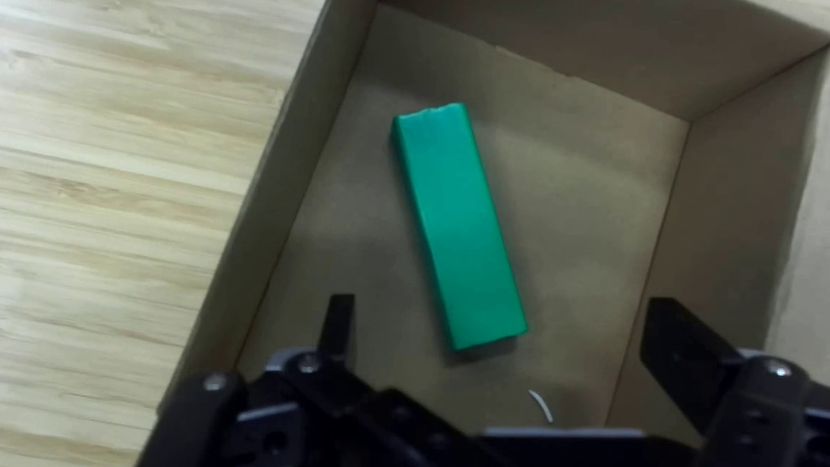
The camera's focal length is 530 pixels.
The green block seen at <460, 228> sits 0.193 m from the camera.
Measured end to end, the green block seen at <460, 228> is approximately 0.089 m.
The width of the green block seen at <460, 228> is 0.029 m.
